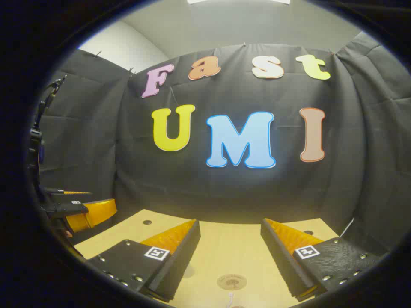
Quick one: depth of the desktop at <232, 248> (cm)? Number only.

39.0

Can you tell how far pixel <255, 61> is from the camera (cm)? Number only.

53.7

What distance separates pixel <214, 217> from the camera (cm)? Number only.

69.9

Tell me how far into the scene pixel <229, 234> sits, measured from the camera. Measure in cm. Number only.

48.4

From where this photo was taken, how far away is pixel <199, 258> (cm)? Number only.

34.6

